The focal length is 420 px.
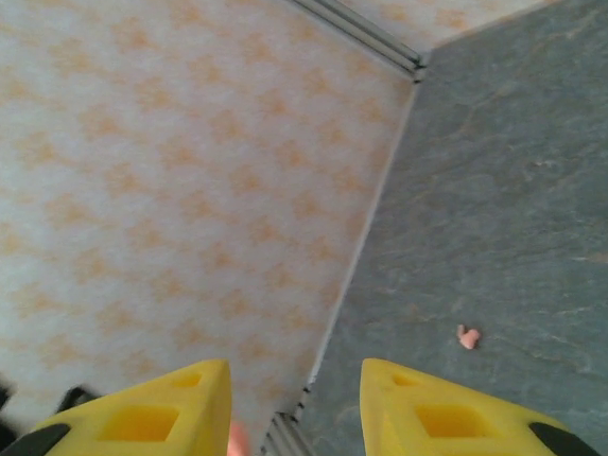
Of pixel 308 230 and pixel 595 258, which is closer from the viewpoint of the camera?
pixel 595 258

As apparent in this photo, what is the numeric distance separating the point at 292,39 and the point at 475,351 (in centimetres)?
57.3

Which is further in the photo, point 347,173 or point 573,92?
point 347,173

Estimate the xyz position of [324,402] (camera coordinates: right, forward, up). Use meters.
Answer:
(0.033, 0.683, -0.286)

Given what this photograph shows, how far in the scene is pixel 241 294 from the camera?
747mm

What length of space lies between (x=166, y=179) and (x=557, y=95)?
0.555 meters

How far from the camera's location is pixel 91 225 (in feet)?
2.075

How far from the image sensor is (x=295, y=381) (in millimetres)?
817

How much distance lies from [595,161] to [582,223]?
0.212ft

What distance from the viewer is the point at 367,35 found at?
748 mm

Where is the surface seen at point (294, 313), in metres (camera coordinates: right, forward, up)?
(-0.019, 0.795, -0.163)

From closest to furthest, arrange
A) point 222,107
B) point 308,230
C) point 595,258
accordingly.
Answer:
point 595,258 < point 222,107 < point 308,230

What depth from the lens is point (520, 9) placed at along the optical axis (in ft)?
1.873

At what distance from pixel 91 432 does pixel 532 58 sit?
24.38 inches

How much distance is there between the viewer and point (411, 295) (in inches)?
23.09

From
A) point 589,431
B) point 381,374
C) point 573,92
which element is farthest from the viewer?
point 573,92

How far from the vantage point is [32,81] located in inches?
22.65

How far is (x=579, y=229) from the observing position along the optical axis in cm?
40.9

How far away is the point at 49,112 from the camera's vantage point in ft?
1.932

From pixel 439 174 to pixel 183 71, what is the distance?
43.2cm

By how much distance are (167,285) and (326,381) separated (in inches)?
12.23

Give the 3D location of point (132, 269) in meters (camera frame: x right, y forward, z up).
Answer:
(-0.279, 0.666, -0.068)

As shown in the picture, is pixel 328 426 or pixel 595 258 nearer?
pixel 595 258
